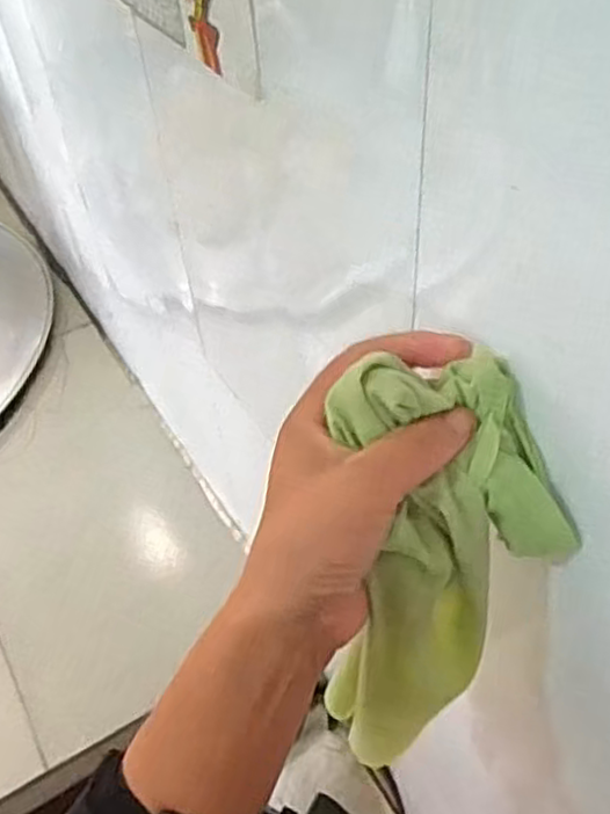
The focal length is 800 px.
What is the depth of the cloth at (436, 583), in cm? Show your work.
Edge pixels: (385, 352), (385, 766)
True span ≈ 18.6 cm
Apparent span = 766 − 352 = 414 px
Depth = focal length × true span ÷ apparent span = 800 × 18.6 ÷ 414 = 35.9 cm
